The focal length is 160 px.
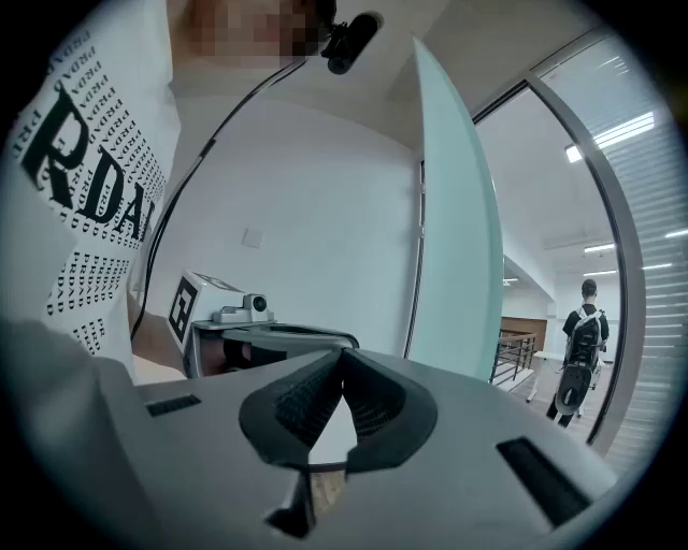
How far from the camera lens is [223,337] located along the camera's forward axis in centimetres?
10.3

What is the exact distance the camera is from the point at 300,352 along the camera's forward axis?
9.7cm

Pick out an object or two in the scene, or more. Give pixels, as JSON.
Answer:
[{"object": "backpack", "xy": [585, 345]}]
